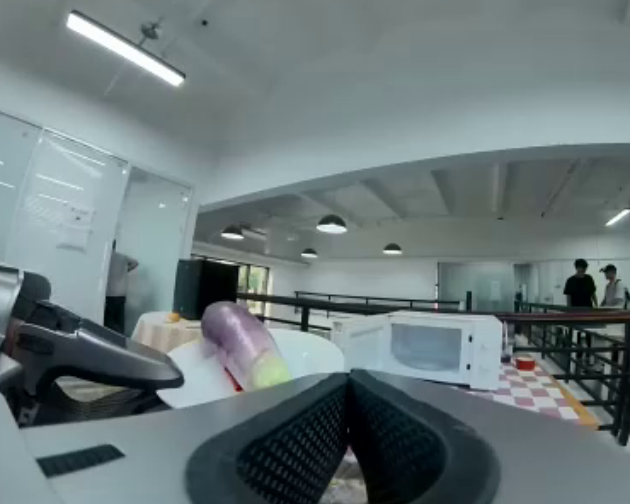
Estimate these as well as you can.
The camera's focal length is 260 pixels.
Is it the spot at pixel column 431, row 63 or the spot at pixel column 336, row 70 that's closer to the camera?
the spot at pixel column 431, row 63
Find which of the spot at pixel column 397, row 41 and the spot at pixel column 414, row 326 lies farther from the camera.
the spot at pixel column 397, row 41
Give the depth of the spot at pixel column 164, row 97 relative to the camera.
3.03 m
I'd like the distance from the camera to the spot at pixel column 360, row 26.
2.16 m
